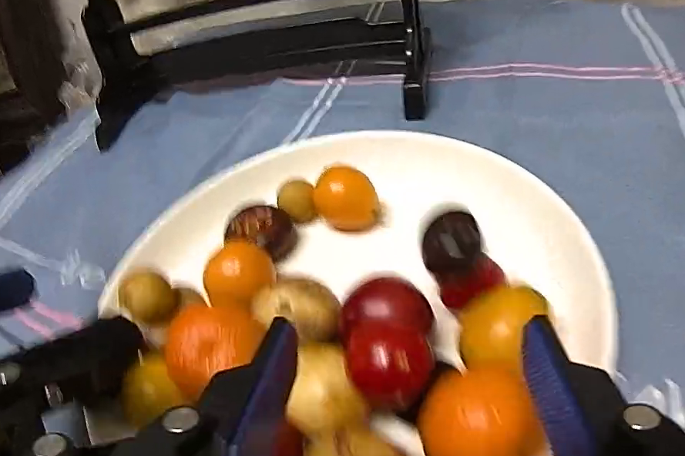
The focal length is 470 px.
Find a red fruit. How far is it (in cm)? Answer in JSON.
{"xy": [390, 362], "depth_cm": 15.3}
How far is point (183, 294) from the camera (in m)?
0.21
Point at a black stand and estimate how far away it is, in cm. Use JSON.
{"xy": [133, 77], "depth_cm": 46.0}
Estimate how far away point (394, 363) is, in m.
0.15
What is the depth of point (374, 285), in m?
0.19
